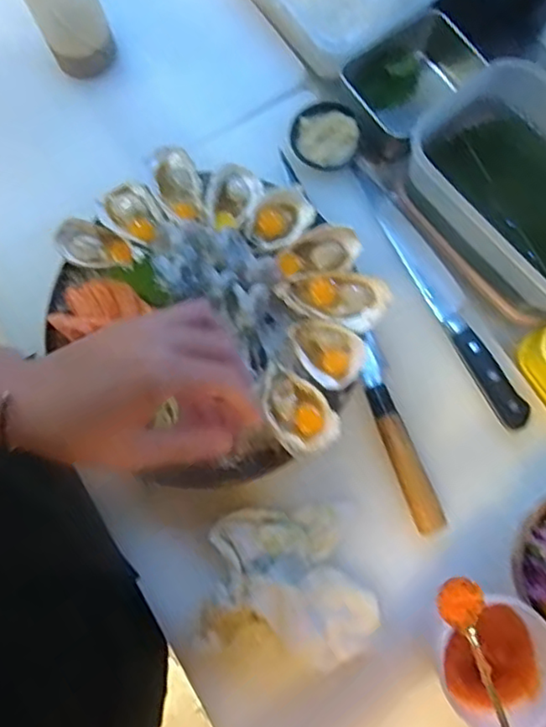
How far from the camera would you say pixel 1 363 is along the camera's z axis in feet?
1.247

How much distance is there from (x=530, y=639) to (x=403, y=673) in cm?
13.4

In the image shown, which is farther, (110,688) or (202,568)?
(202,568)

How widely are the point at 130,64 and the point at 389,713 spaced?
0.752 metres

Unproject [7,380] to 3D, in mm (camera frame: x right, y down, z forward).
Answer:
(-157, 9, 372)

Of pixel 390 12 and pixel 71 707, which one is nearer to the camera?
pixel 71 707

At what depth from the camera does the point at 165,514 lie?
56.7 centimetres

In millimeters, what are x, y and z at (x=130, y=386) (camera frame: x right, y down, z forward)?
(-83, 12, 366)

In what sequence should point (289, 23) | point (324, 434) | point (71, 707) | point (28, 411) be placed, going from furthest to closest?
point (289, 23) → point (324, 434) → point (71, 707) → point (28, 411)

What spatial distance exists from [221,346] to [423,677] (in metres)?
0.380

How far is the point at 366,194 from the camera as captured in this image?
64.2 centimetres

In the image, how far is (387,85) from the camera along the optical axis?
0.660 m

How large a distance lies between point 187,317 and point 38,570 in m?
0.219

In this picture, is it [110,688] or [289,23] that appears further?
[289,23]

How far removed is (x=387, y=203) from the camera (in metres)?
0.660

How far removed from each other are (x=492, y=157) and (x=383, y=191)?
116 millimetres

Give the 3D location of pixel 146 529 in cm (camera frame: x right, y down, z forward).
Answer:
(-11.1, 14.3, 56.5)

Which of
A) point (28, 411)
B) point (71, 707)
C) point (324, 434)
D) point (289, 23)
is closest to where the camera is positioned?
point (28, 411)

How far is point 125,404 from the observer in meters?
0.368

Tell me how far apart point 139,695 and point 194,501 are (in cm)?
15.0

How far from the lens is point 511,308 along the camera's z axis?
638mm

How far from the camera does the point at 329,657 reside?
541 millimetres

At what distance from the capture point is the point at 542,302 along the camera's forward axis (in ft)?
1.987
